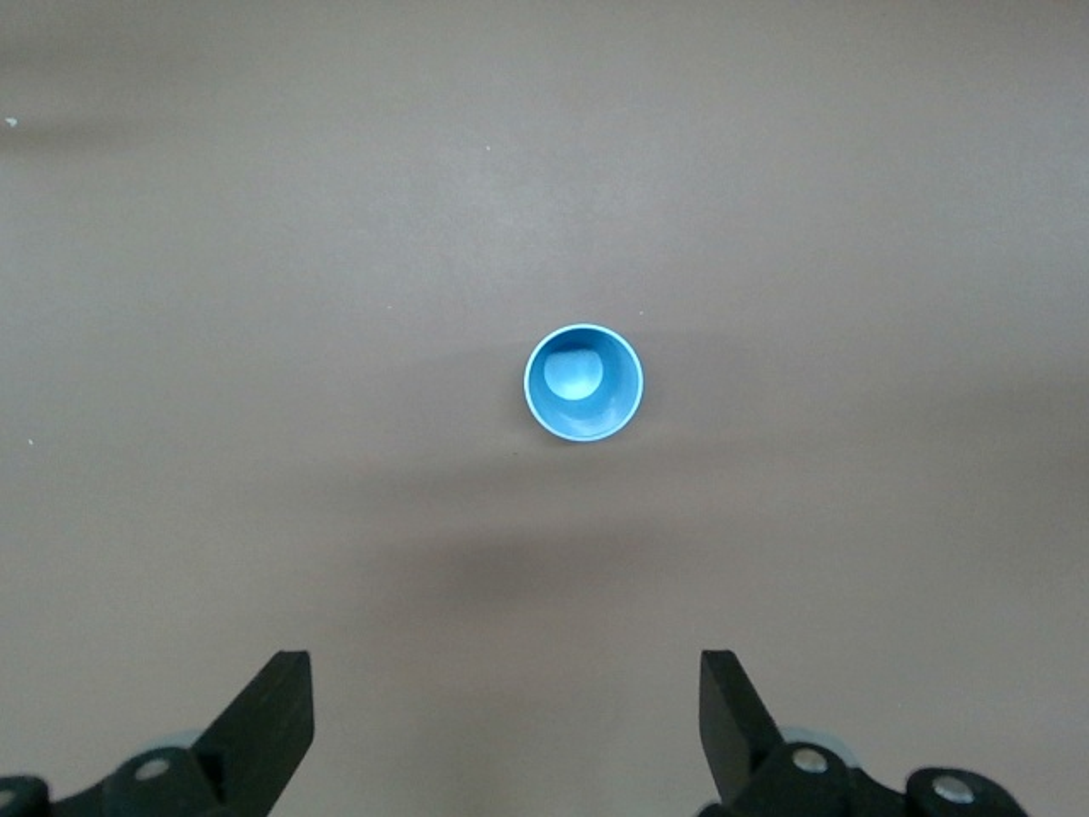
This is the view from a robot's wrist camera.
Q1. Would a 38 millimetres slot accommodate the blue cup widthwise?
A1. no

